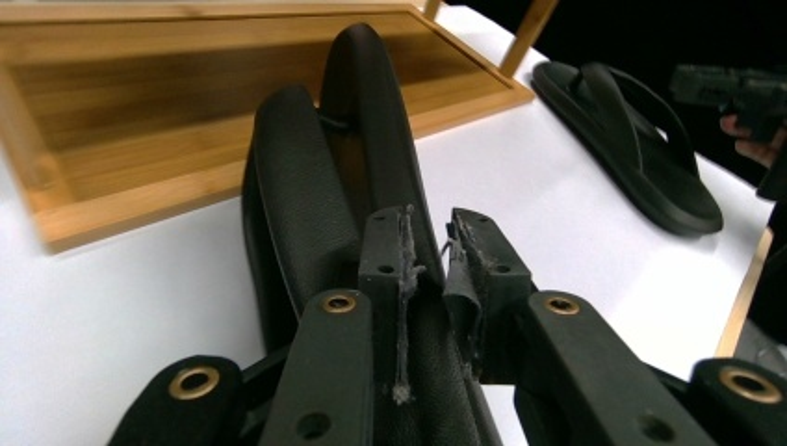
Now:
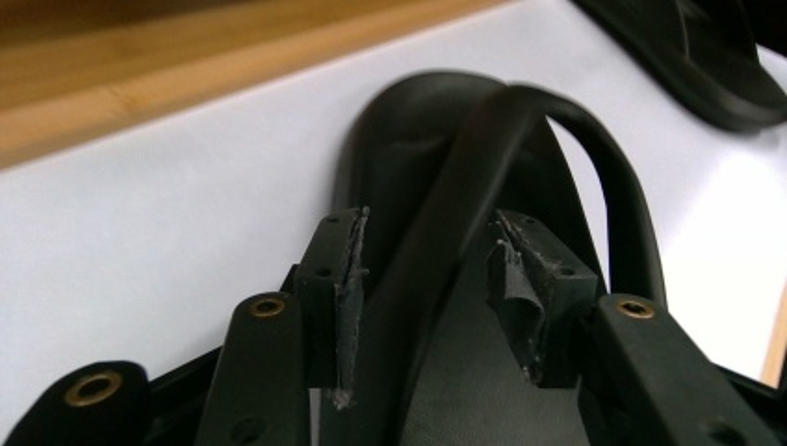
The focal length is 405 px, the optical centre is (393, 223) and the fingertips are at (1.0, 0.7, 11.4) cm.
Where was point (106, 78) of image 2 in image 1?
[193, 167]
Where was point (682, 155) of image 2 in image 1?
[633, 251]
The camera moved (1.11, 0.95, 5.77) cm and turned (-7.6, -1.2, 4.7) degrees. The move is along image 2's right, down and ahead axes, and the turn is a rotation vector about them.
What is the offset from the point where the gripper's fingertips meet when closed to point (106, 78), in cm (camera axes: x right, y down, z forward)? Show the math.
Same point in image 1: (193, 167)
Lens distortion: small
Corrected for the turn = (193, 167) rotated by (7.6, 1.2, -4.7) degrees = (192, 129)
Parallax in x = 192 - 106 = 86 px
Pixels from centre = 192 - 393 = -201 px
Depth = (focal length * move right - pixels from centre * move ahead) / parallax = (405 * 1.11 - (-201) * 5.77) / 86 = (449.55 - (-1159.77)) / 86 = 1609.32 / 86 = 18.7 cm
Right of the camera = (x - centre x) * depth / focal length = (106 - 393) * 18.7 / 405 = -13.3 cm
Down from the camera = (y - centre y) * depth / focal length = (78 - 223) * 18.7 / 405 = -6.7 cm
From the fingertips = (right, down, depth) - fingertips = (-13.3, -6.7, 18.7) - (1.0, 0.7, 11.4) = (-14.3, -7.4, 7.3) cm
If I closed now, would that point be between the fingertips? no
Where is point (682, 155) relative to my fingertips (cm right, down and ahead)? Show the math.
Same point in image 1: (633, 251)
Lens distortion: small
Corrected for the turn = (633, 251) rotated by (7.6, 1.2, -4.7) degrees = (645, 177)
Parallax in x = 645 - 682 = -37 px
Pixels from centre = 645 - 393 = 252 px
Depth = (focal length * move right - pixels from centre * move ahead) / parallax = (405 * 1.11 - 252 * 5.77) / (-37) = (449.55 - 1454.04) / (-37) = -1004.49 / (-37) = 27.1 cm
Right of the camera ~ 19.6 cm
Down from the camera ~ -4.6 cm
From the fingertips = (right, down, depth) - fingertips = (19.6, -4.6, 27.1) - (1.0, 0.7, 11.4) = (18.6, -5.3, 15.7) cm
If I closed now, would that point be between the fingertips? no
